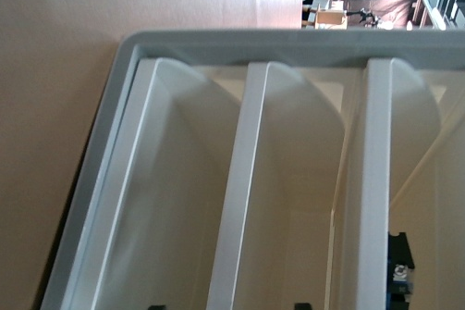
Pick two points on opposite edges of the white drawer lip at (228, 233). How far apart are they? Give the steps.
Real size ≈ 1.2 cm
Edges: (218, 232), (243, 236)
Size in pixels = √((243 − 218)² + (236 − 232)²) = 25 px
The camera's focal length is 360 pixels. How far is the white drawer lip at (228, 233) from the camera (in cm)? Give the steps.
Distance from the camera = focal length × real size / size in pixels = 360 × 1.2 / 25 = 17.3 cm
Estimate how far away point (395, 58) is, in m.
0.191
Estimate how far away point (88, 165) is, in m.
0.189
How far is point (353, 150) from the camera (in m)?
0.200
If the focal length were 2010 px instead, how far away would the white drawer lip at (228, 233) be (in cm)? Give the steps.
Distance from the camera = focal length × real size / size in pixels = 2010 × 1.2 / 25 = 96.5 cm
